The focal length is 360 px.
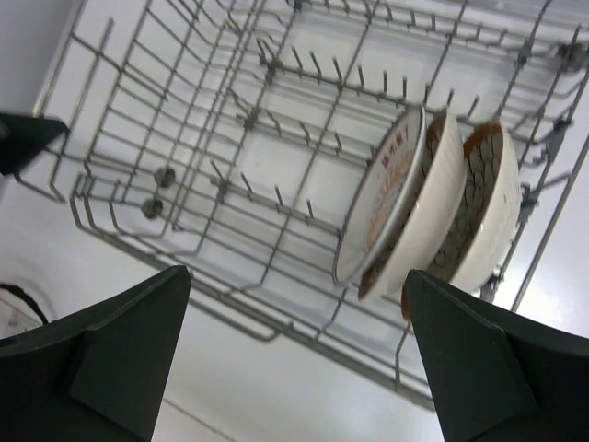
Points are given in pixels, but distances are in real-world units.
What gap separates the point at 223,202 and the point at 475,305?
1.554 feet

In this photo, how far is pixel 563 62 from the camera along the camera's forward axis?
426mm

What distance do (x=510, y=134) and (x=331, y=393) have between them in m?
0.403

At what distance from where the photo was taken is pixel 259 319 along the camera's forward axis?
37.2cm

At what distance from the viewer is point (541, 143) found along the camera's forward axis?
16.83 inches

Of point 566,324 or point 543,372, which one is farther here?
point 566,324

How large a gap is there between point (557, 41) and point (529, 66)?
0.038 metres

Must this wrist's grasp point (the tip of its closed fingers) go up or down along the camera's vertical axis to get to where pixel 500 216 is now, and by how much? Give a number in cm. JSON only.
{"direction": "up", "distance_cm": 2.8}

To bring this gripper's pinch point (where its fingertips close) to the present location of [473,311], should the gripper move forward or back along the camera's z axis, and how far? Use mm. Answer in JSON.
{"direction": "back", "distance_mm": 53}

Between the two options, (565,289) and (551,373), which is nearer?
(551,373)

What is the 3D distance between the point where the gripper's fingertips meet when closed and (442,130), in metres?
0.202

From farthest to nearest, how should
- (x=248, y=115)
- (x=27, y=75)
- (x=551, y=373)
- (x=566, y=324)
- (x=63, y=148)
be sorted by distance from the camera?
(x=27, y=75), (x=63, y=148), (x=248, y=115), (x=566, y=324), (x=551, y=373)

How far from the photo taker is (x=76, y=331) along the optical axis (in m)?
0.082

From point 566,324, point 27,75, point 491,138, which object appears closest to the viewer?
point 491,138

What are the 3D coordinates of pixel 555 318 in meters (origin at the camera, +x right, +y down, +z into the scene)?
(0.305, 0.111, 0.430)

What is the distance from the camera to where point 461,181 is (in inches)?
11.81

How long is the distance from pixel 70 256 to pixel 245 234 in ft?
1.071

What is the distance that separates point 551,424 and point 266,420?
1.668ft

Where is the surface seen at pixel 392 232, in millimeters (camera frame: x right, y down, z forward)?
(76, 6, 301)

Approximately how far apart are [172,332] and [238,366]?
424 millimetres

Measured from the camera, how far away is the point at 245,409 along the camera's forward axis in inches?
20.20

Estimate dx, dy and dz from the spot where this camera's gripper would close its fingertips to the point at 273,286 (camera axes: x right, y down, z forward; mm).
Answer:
(-36, 66, 369)

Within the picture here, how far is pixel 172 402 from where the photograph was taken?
0.542m

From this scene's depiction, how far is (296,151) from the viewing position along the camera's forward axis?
522 mm

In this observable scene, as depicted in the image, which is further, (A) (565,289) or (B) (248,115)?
(B) (248,115)

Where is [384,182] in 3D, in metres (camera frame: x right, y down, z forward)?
(0.096, -0.049, 0.421)

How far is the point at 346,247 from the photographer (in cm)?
43.2
